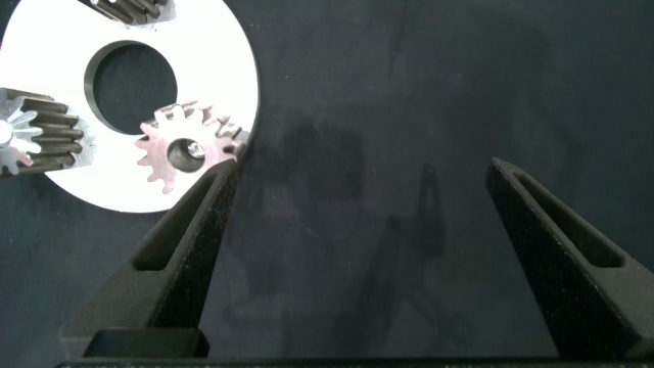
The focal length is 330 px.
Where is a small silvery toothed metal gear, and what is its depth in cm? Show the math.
Position in the image: (39, 134)
Edges: (41, 95), (41, 172)
Size in the image = 172 - 95 = 77 px
Actual size: about 3.8 cm
Distance from the camera = focal length * actual size / size in the image = 330 * 3.8 / 77 = 16.3 cm
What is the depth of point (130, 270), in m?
0.08
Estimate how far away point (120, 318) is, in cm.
6.6
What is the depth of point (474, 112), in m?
0.19
